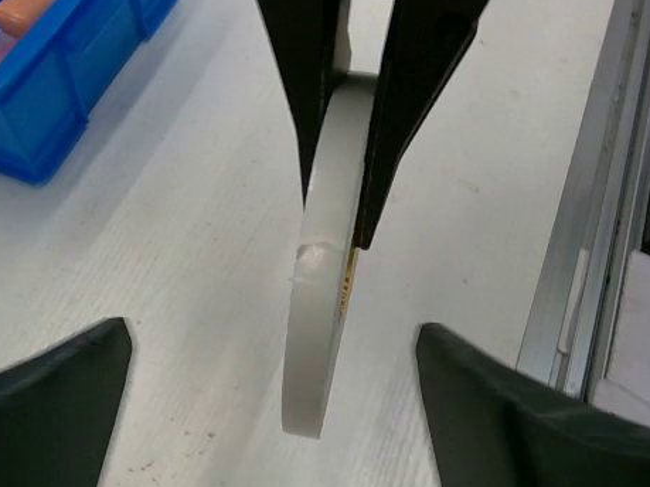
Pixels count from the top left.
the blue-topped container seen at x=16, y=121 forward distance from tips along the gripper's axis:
158 millimetres
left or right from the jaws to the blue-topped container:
Left
